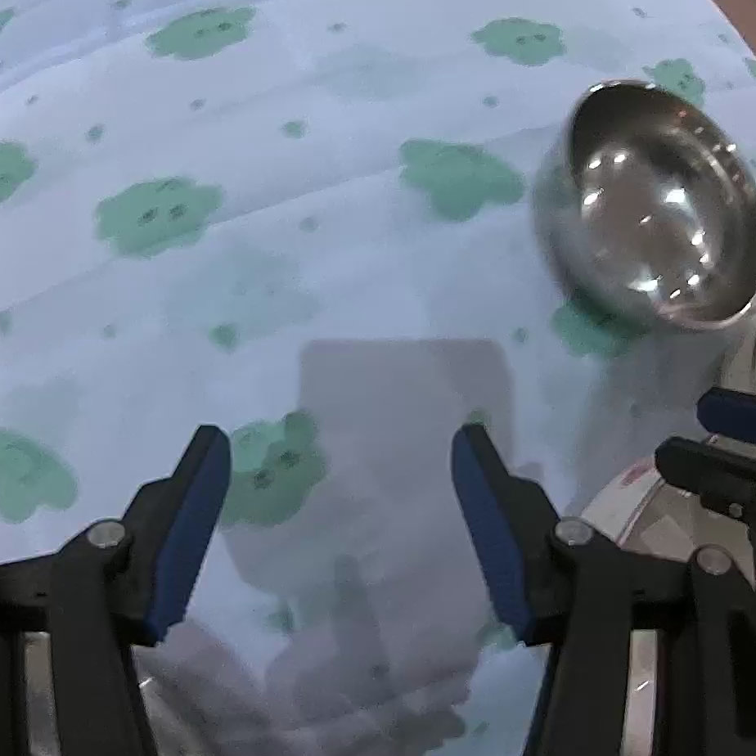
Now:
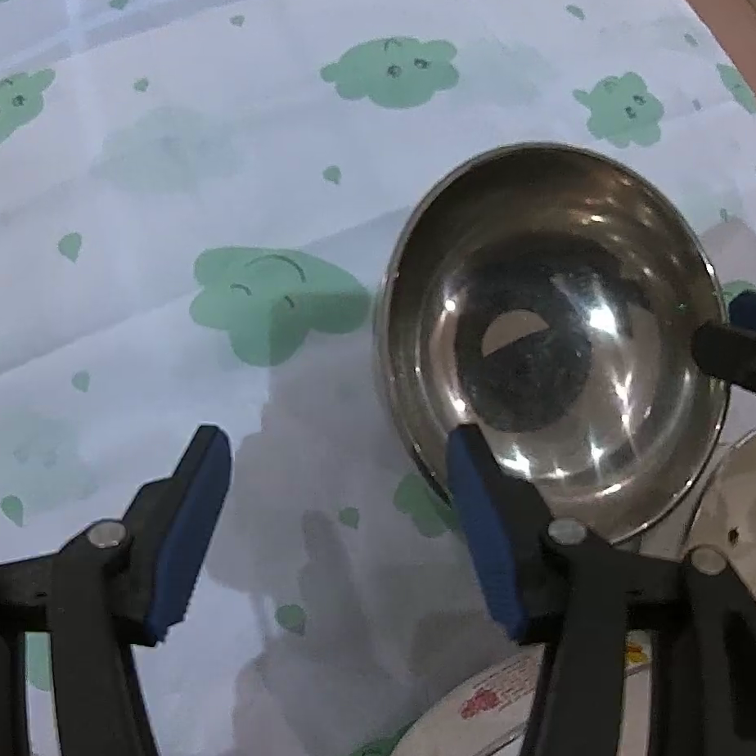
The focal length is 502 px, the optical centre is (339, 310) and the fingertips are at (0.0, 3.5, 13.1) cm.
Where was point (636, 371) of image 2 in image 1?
[706, 234]
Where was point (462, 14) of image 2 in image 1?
[562, 7]
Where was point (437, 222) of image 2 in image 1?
[585, 116]
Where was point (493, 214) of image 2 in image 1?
[611, 125]
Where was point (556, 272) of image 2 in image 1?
[651, 165]
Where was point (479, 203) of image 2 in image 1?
[602, 117]
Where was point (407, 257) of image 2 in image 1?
[572, 142]
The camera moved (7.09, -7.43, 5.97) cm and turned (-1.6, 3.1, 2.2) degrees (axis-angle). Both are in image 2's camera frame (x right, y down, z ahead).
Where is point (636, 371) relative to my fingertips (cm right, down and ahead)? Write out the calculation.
In image 1: (706, 234)
Lens distortion: too large to triangulate
Estimated depth ≈ 15.6 cm
Right of the camera ≈ 10.6 cm
Down from the camera ≈ 2.2 cm
Offset = (right, down, depth) - fingertips = (10.6, 2.2, 15.6) - (0.0, 3.5, 13.1) = (10.6, -1.3, 2.5) cm
Between the fingers? no
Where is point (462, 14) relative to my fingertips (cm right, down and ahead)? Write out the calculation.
In image 1: (562, 7)
Lens distortion: too large to triangulate
Estimated depth ≈ 23.2 cm
Right of the camera ≈ 6.7 cm
Down from the camera ≈ -16.1 cm
Offset = (right, down, depth) - fingertips = (6.7, -16.1, 23.2) - (0.0, 3.5, 13.1) = (6.7, -19.6, 10.1) cm
Between the fingers? no
